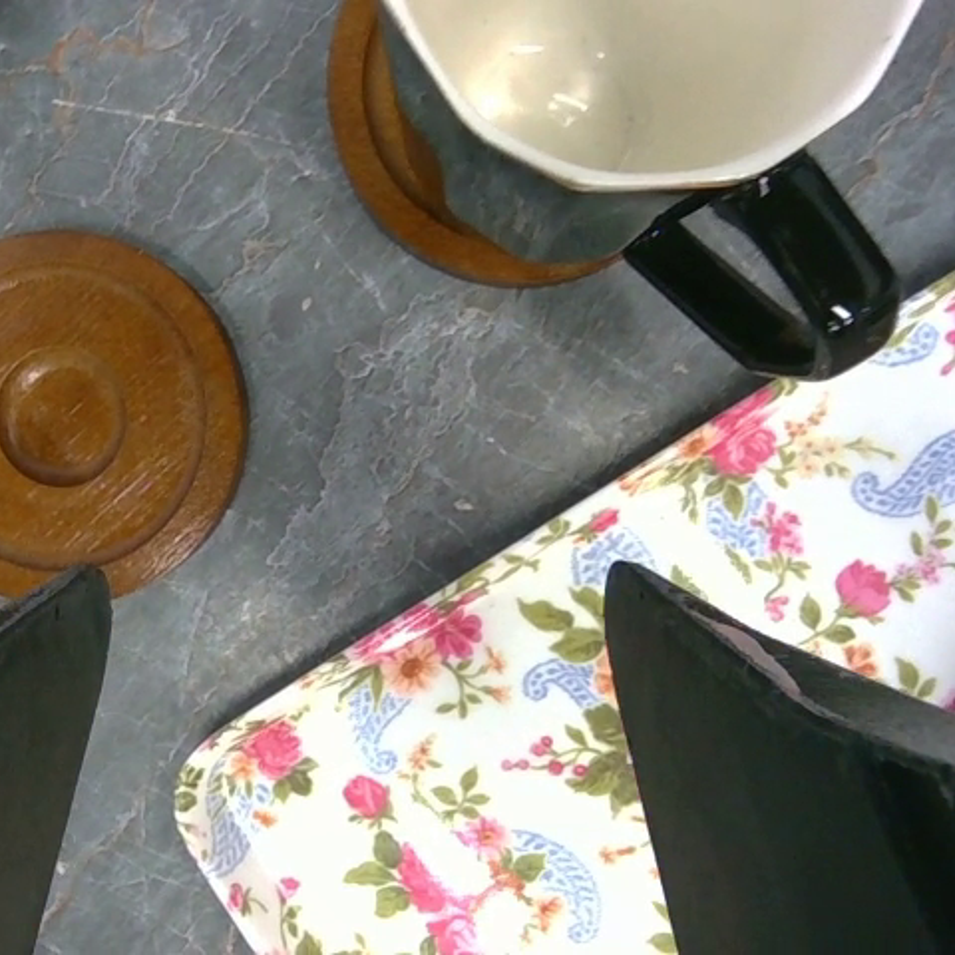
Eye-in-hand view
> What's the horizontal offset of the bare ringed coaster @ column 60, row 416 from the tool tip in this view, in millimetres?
87 millimetres left
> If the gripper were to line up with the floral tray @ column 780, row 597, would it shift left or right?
right
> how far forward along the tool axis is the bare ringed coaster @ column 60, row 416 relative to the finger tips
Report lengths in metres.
0.10 metres
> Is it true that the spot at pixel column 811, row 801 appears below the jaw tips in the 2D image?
yes
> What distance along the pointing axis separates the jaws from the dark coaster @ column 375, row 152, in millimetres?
140 millimetres
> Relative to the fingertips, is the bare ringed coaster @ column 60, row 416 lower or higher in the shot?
higher
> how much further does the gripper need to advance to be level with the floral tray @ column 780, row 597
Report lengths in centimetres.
5 centimetres
